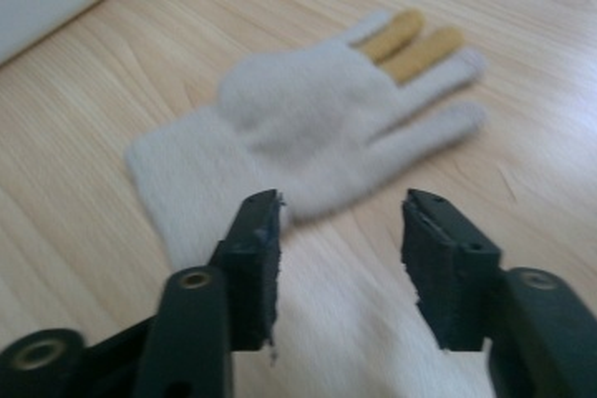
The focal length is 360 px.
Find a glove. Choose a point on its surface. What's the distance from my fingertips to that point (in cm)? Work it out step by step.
Where the fingertips would meet: pixel (339, 219), depth ~ 11.2 cm
Glove: pixel (300, 133), depth ~ 18.9 cm
Ahead = object depth - fingertip depth = 18.9 - 11.2 = 7.7 cm
Right of the fingertips ~ -1.4 cm
Down from the fingertips ~ -4.1 cm
Total distance = sqrt(ahead**2 + right**2 + down**2) = sqrt(7.7**2 + (-1.4)**2 + (-4.1)**2) = 8.8 cm
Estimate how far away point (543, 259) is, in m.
0.151
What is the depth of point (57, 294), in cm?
15.1
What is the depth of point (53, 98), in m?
0.210
